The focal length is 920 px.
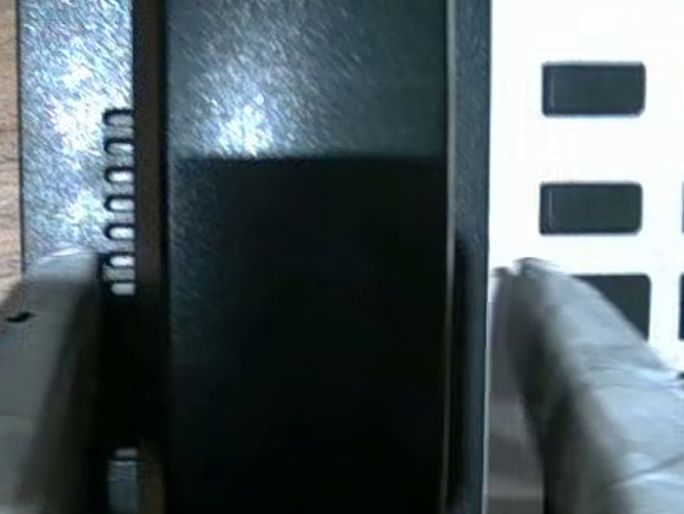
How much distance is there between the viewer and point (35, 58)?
14.9 cm

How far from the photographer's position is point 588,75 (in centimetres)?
15.6

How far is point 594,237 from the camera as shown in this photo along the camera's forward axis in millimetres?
156

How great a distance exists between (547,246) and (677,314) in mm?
24

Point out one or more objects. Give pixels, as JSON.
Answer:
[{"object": "black phone handset", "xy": [305, 86]}]

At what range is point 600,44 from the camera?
15.7 cm

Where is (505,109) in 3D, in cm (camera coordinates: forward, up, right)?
(15.5, 2.3, 2.5)

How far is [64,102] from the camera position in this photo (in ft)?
0.472

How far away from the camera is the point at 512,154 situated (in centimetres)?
15.5

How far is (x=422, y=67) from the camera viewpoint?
0.424 feet

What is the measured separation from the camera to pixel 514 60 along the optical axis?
0.508ft

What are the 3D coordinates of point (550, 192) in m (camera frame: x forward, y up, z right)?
(0.155, 0.010, 0.033)
